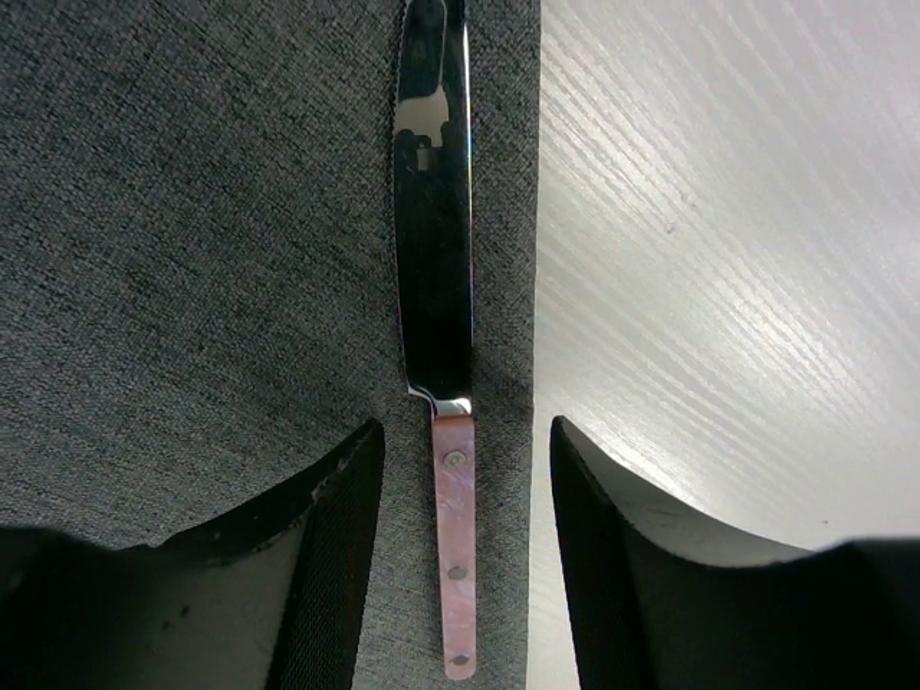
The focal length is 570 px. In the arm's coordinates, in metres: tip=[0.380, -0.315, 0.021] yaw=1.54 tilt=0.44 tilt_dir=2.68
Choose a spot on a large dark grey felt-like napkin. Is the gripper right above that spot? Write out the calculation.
Large dark grey felt-like napkin: pixel (199, 281)
Where the gripper would land: (461, 418)
Offset right in the image: about -0.056 m
Offset up in the image: about 0.043 m
Image right, in the arm's axes = (cos(yaw), sin(yaw)) = (cos(1.54), sin(1.54)) = (0.031, 1.000)
Image up, in the arm's axes = (-sin(yaw), cos(yaw)) = (-1.000, 0.031)
Move = offset right * image right + offset up * image up = -0.056 * (0.031, 1.000) + 0.043 * (-1.000, 0.031) = (-0.045, -0.055) m
Target = tip + move = (0.380, -0.315) + (-0.045, -0.055) = (0.335, -0.370) m
Length of the move = sqrt((-0.045)^2 + (-0.055)^2) = 0.071 m
Lined up (within 0.02 m)? 0.071 >= 0.02, so no
